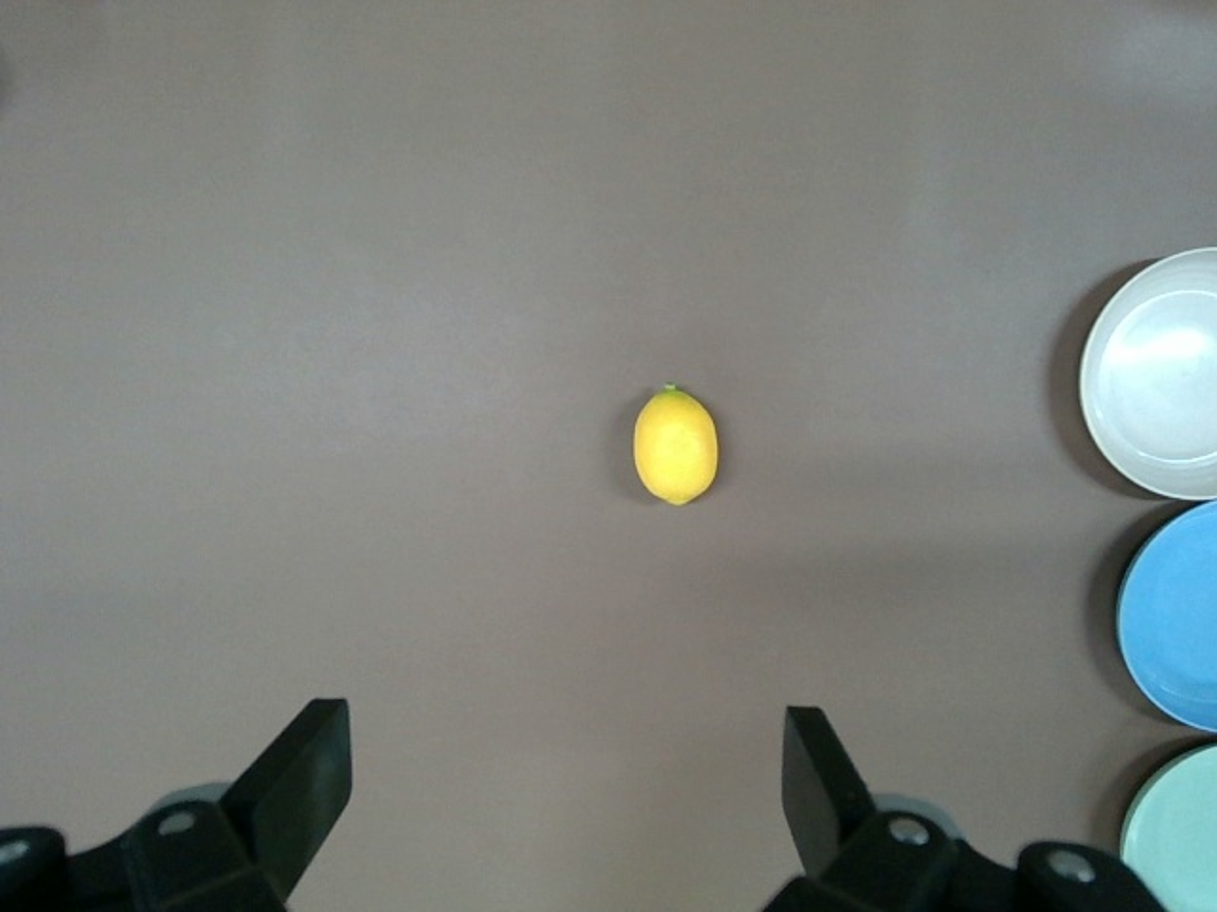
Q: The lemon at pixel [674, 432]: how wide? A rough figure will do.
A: Approximately 0.06 m.
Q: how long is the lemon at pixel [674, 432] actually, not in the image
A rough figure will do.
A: I'd say 0.09 m.
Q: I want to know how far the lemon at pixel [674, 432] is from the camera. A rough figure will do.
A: Roughly 0.55 m from the viewpoint.
